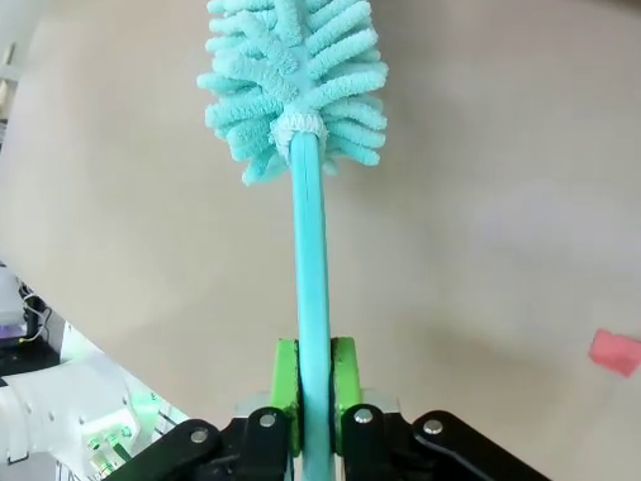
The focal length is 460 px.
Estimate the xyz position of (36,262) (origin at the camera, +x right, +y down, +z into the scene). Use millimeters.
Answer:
(-396, 33, 562)

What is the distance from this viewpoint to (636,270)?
0.229 m

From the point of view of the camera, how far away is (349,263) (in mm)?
327

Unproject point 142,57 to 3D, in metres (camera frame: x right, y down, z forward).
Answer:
(-0.187, -0.197, 0.443)

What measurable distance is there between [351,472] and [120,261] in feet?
1.420

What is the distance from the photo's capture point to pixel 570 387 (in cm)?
24.8

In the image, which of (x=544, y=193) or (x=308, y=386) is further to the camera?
(x=544, y=193)

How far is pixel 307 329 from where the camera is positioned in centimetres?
12.9

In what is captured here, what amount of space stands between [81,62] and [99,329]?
33.9cm

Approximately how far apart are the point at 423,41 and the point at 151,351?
1.226 feet

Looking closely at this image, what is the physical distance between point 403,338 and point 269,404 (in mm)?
208

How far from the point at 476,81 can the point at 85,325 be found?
1.592 ft

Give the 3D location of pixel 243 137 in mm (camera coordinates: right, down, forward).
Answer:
(-26, -36, 156)

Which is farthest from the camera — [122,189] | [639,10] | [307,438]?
[122,189]

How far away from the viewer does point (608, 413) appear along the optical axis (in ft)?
0.765

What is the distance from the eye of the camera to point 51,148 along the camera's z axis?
1.771 feet

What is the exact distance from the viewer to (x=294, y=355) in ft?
0.432

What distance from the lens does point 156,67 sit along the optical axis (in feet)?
1.415

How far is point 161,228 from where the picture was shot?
42.4 cm

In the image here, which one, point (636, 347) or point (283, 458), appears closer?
point (283, 458)

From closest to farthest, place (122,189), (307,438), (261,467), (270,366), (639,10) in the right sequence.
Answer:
1. (261,467)
2. (307,438)
3. (639,10)
4. (270,366)
5. (122,189)

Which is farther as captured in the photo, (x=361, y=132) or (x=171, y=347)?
(x=171, y=347)

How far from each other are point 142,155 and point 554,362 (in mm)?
407
